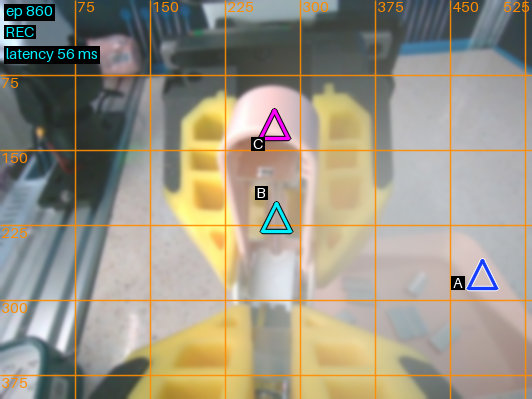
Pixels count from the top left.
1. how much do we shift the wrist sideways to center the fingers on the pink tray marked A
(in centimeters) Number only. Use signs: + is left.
-18.6
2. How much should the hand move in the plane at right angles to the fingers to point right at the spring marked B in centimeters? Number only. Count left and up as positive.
(-0.1, 2.7)
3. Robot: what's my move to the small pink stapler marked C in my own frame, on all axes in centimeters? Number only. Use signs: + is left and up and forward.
(0.0, 5.7, -0.2)
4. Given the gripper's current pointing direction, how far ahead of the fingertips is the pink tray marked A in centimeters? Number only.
15.7
